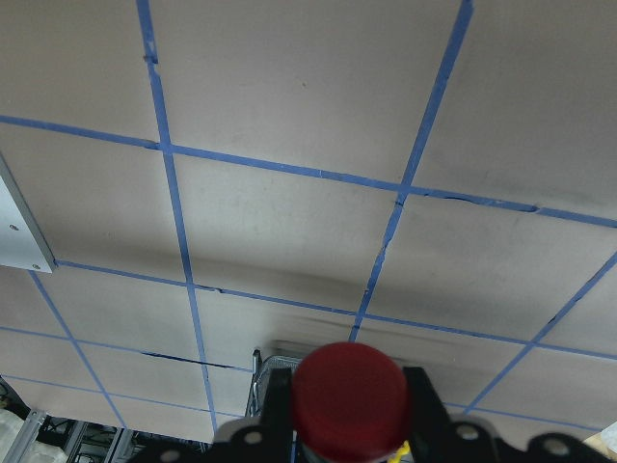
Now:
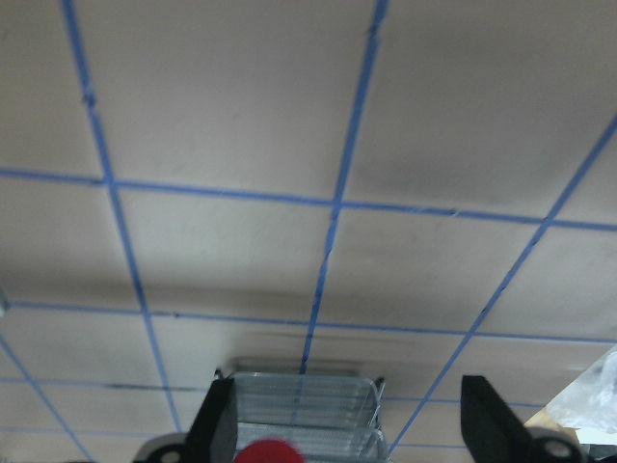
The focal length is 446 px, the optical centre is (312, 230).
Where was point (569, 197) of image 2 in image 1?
out of view
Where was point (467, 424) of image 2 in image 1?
on the gripper
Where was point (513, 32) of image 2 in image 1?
out of view
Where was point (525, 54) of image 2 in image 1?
out of view
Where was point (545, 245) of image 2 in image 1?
out of view
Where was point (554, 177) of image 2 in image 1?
out of view
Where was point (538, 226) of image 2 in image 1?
out of view
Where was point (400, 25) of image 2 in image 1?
out of view
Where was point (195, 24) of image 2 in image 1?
out of view
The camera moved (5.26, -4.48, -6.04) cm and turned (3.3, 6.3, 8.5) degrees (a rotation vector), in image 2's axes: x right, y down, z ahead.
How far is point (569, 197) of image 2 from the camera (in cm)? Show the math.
Same point in image 1: out of view, so can't triangulate
Depth: about 47.0 cm
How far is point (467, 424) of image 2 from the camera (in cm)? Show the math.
Same point in image 1: it moves with the camera, so can't triangulate
Depth: about 14.5 cm
